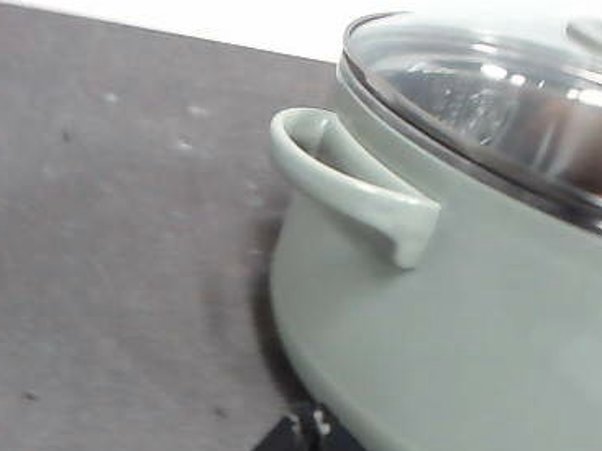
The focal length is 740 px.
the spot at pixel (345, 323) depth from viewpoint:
27 centimeters
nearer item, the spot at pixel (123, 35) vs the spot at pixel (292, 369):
the spot at pixel (292, 369)
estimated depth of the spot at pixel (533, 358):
23 centimeters
